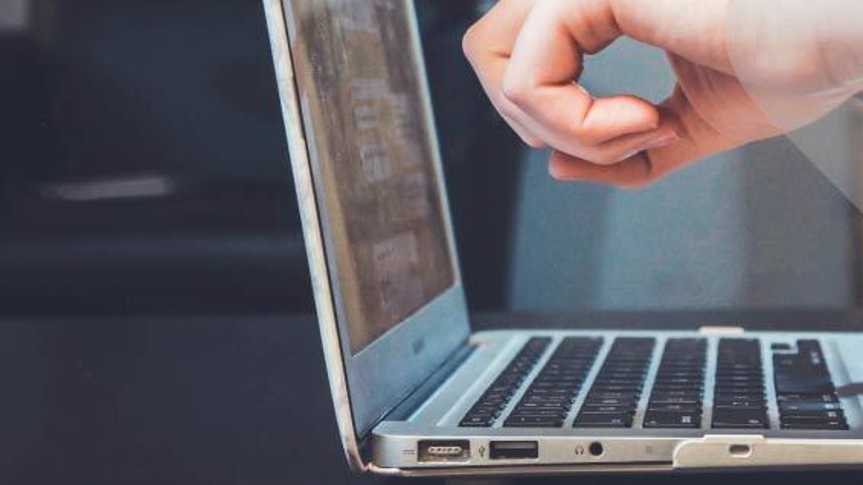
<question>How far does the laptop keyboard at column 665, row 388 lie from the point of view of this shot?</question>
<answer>The depth is 0.491 meters.</answer>
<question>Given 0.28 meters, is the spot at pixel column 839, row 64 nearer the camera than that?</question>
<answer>No.</answer>
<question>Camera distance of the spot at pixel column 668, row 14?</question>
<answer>It's 0.477 meters away.</answer>
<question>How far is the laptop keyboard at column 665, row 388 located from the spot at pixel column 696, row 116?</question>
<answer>roughly 0.087 meters</answer>
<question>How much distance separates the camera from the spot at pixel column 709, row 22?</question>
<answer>Close to 0.475 meters.</answer>
